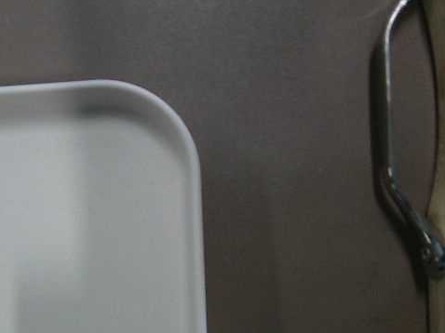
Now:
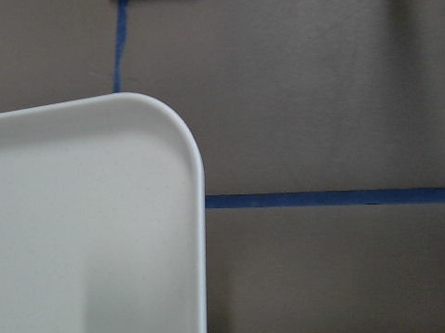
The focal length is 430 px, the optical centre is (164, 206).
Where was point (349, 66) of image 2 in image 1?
out of view
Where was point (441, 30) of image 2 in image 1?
out of view
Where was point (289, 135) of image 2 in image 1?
out of view
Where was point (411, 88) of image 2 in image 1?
out of view
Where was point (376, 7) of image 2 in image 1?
out of view
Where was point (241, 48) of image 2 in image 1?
out of view
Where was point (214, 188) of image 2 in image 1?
out of view
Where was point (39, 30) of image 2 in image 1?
out of view
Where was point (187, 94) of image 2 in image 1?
out of view
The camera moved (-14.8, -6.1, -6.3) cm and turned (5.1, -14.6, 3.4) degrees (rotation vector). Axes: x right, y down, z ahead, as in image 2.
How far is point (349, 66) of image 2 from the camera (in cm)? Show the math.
Match in image 1: out of view, so can't triangulate
Depth ≈ 30.0 cm
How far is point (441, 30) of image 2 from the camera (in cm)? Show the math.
Match in image 1: out of view, so can't triangulate
Depth ≈ 28.2 cm
